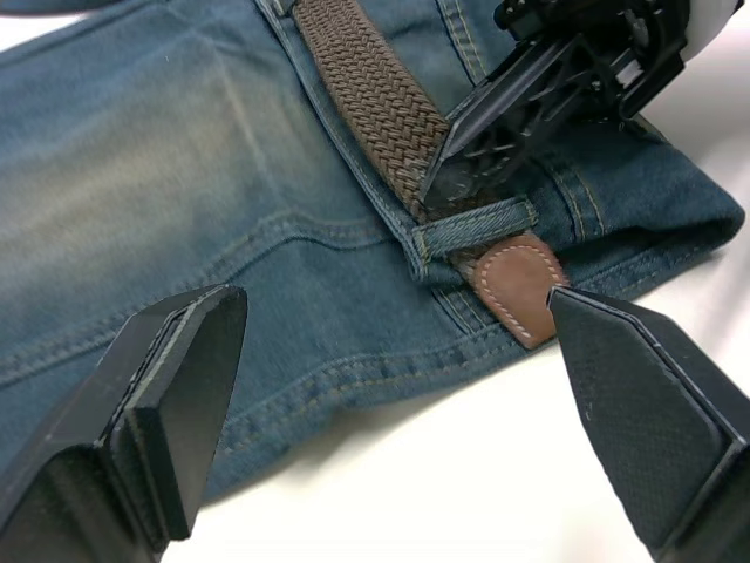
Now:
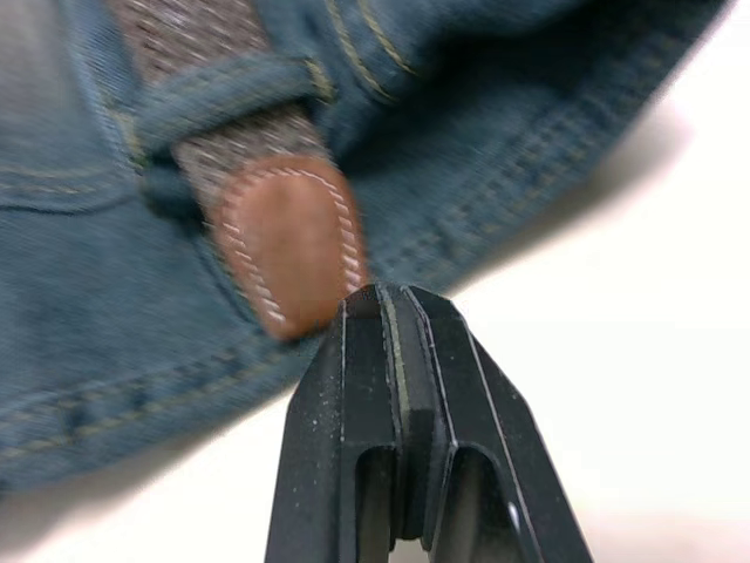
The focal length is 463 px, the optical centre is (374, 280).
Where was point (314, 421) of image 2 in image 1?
on the gripper
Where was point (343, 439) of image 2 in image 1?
on the gripper
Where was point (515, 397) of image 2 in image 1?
on the gripper
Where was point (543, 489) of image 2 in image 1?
on the gripper
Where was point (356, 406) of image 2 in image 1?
on the gripper
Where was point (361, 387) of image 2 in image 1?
on the gripper
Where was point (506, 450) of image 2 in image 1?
on the gripper
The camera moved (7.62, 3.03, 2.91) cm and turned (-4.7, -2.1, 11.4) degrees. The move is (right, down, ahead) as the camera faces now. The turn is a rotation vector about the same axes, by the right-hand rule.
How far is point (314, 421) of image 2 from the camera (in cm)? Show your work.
In image 1: it moves with the camera, so can't triangulate
Depth by eye ~ 6.0 cm
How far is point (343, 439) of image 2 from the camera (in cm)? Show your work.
In image 1: it moves with the camera, so can't triangulate
Depth by eye ~ 5.6 cm
